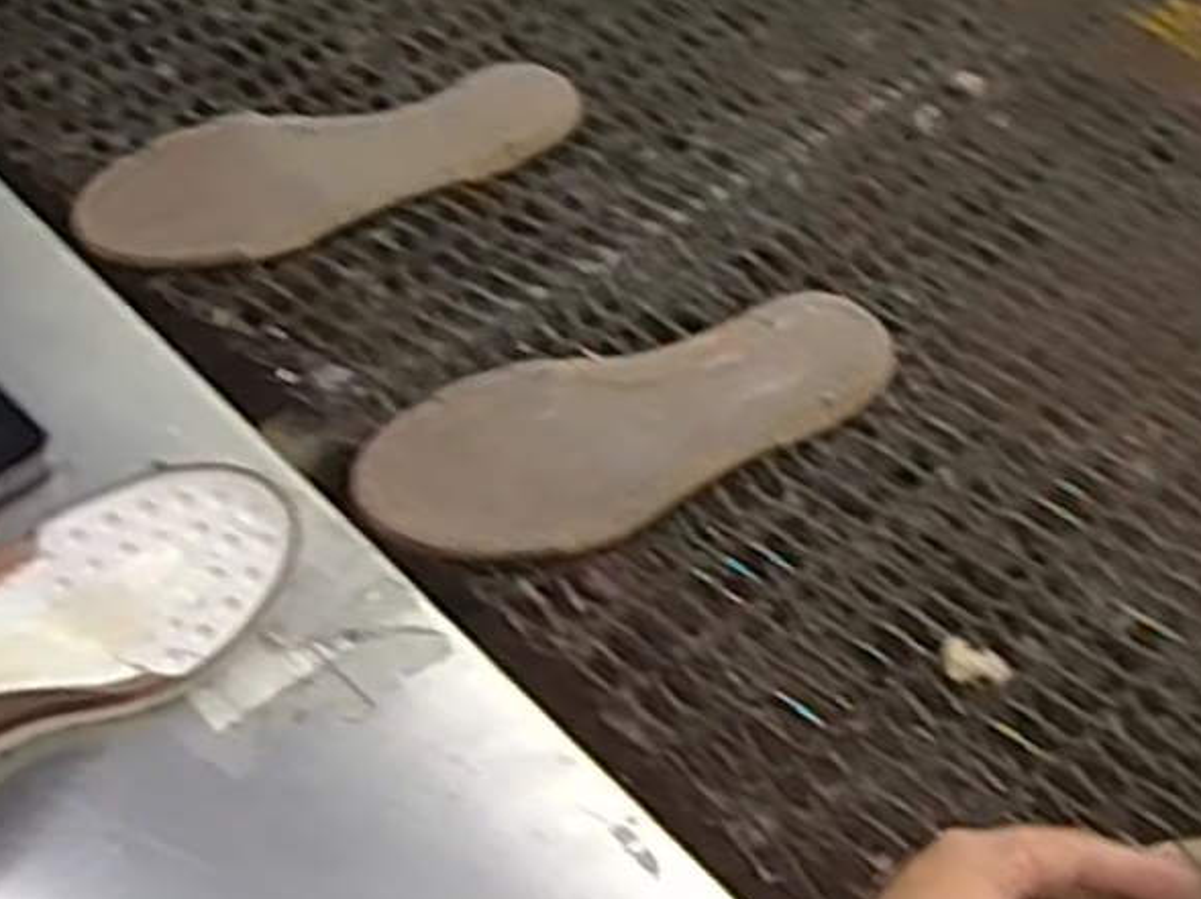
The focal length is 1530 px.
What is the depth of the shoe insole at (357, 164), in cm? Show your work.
Opposite edges: (70, 219), (582, 119)
Real size ≈ 26.5 cm
Size in pixels = √((582 − 70)² + (219 − 119)²) = 522 px
Depth = focal length × real size ÷ size in pixels = 1530 × 26.5 ÷ 522 = 77.7 cm
